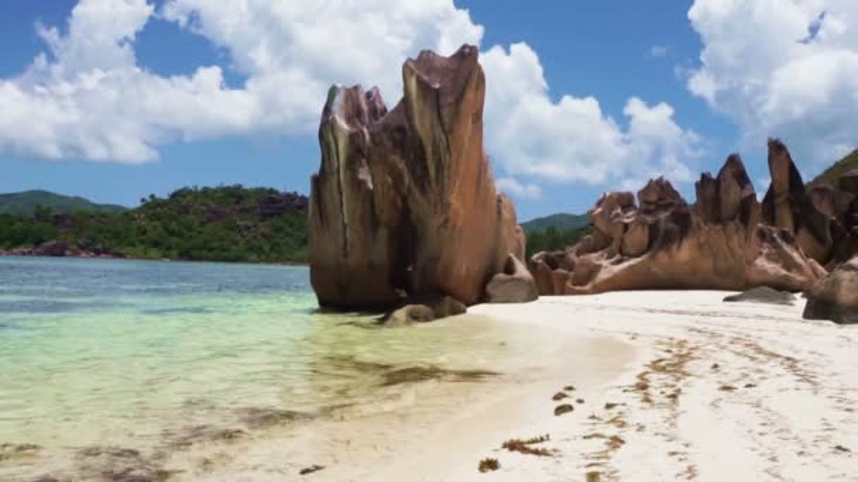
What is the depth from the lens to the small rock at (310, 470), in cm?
461.3
